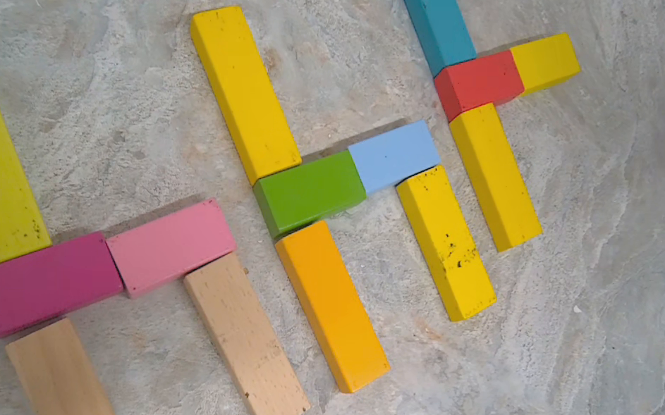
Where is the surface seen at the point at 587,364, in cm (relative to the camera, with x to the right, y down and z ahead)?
(18.4, 10.9, 34.3)

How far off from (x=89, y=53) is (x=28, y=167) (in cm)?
6.5

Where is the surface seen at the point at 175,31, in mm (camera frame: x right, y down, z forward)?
(-89, -88, 279)

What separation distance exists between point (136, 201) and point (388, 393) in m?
0.18

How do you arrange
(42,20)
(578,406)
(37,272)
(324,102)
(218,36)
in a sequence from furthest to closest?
(578,406)
(324,102)
(218,36)
(42,20)
(37,272)

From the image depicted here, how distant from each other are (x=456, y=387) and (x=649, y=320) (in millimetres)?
193

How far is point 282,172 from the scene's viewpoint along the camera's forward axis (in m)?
0.28

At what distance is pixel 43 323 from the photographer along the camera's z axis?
0.21 metres

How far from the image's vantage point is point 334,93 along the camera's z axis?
31.2 cm

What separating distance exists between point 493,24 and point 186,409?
332mm

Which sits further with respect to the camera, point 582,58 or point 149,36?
point 582,58

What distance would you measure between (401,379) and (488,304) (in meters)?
0.08

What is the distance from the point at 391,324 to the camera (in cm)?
28.5

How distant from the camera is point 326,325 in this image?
0.857 feet

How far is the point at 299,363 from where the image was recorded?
256mm

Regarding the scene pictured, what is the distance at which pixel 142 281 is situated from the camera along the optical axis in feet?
0.75

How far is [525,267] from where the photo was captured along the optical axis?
341mm

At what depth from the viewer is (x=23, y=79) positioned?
0.791 feet

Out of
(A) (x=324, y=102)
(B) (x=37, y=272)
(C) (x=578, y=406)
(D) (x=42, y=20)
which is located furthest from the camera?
(C) (x=578, y=406)

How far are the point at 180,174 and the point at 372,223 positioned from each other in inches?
4.60

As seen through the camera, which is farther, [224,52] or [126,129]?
[224,52]

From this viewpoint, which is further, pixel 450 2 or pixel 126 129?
pixel 450 2

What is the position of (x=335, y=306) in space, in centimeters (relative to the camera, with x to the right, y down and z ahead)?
(0.1, 5.5, 26.7)
